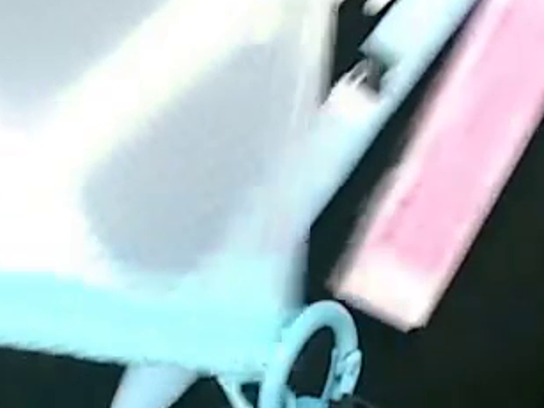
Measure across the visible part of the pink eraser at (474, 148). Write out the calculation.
Real size ≈ 1.9 cm
Opposite edges: (419, 118), (513, 170)
Size in the image = √((513 − 419)² + (170 − 118)²) = 107 px
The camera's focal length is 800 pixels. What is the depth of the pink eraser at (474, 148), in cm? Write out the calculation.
Depth = focal length × real size / size in the image = 800 × 1.9 / 107 = 14.2 cm
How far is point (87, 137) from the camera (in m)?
0.142
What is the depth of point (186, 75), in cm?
14.3
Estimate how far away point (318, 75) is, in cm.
14.7
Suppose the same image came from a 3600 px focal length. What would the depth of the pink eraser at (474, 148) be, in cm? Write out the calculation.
Depth = focal length × real size / size in the image = 3600 × 1.9 / 107 = 63.9 cm
